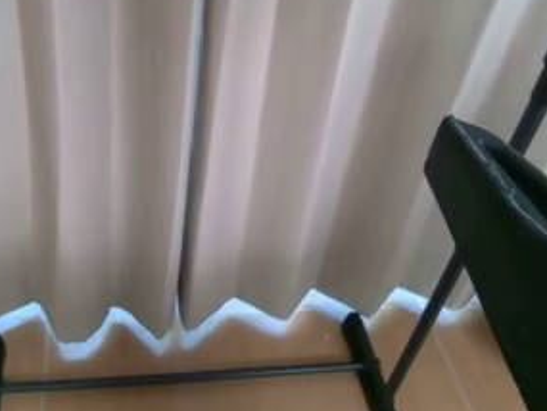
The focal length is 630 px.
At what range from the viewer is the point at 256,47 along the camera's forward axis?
887 mm

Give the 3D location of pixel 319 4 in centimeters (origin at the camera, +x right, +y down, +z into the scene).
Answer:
(5.9, -27.2, 86.0)

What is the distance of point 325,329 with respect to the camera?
1420mm

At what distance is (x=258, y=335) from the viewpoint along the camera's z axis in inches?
54.24

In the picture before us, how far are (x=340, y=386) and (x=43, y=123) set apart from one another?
0.803m

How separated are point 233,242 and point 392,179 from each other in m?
0.307

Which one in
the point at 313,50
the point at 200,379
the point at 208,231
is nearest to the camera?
the point at 313,50

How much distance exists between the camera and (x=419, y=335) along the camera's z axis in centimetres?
112.0

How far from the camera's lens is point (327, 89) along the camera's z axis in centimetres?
94.3

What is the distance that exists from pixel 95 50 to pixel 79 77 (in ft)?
0.143

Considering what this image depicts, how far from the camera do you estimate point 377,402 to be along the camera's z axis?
4.224ft

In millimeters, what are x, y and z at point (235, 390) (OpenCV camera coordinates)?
(-81, 364, 1276)

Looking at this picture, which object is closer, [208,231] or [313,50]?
[313,50]

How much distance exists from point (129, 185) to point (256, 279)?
37.8 cm

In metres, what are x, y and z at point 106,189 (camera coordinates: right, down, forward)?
(-0.284, -0.028, 1.041)

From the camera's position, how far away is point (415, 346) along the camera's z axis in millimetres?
1144

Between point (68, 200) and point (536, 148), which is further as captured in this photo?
point (536, 148)

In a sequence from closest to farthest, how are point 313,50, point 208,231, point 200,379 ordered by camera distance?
point 313,50 < point 208,231 < point 200,379

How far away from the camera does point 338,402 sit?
51.24 inches

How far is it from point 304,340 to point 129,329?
1.219 feet

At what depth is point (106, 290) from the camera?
124.5 cm

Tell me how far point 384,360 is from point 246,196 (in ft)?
1.656
